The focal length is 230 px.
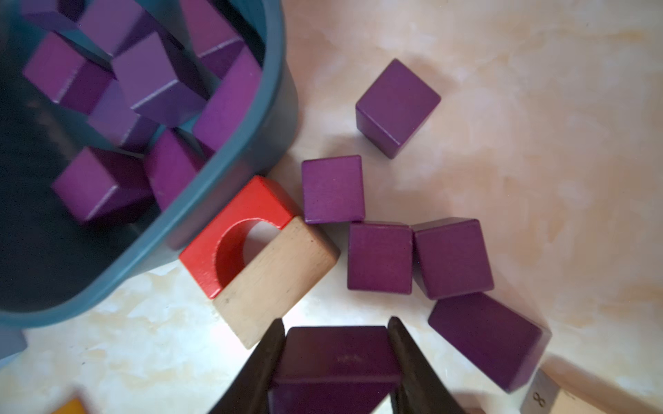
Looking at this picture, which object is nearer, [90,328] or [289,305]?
[289,305]

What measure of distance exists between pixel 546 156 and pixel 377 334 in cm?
13.2

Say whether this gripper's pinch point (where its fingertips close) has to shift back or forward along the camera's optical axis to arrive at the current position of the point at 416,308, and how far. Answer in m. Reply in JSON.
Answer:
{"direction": "forward", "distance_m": 0.037}

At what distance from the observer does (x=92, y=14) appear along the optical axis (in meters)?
0.126

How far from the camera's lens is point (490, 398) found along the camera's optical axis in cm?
12.6

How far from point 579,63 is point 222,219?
209mm

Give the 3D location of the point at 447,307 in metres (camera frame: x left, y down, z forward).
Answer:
(-0.062, 0.054, 0.125)

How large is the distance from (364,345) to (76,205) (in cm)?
15.5

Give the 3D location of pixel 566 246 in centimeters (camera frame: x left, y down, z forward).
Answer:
(-12.7, 2.4, 12.5)

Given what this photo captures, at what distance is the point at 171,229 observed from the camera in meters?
0.080

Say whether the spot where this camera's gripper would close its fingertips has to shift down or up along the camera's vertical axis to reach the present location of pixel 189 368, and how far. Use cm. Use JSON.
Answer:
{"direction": "down", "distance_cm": 4.6}

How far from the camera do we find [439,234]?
106 millimetres

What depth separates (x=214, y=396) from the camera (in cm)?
14.0

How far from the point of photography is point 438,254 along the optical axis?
0.347 ft

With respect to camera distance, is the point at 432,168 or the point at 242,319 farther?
the point at 432,168

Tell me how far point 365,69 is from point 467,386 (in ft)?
0.587

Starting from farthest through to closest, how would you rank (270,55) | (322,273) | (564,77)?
(564,77)
(322,273)
(270,55)

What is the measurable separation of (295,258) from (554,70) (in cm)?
17.2

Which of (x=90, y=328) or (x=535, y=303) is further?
(x=90, y=328)

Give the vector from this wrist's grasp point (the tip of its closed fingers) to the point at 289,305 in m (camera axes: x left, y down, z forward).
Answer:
(0.021, -0.004, 0.014)

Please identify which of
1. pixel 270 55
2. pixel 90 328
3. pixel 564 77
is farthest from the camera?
pixel 90 328

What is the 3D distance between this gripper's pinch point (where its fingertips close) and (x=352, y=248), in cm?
3.4

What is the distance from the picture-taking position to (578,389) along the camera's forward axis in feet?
0.393

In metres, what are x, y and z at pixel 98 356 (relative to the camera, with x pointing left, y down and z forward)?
(0.151, 0.094, 0.149)

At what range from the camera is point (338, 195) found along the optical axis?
0.110m

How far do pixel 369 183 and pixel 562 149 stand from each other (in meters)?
0.107

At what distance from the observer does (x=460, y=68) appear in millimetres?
135
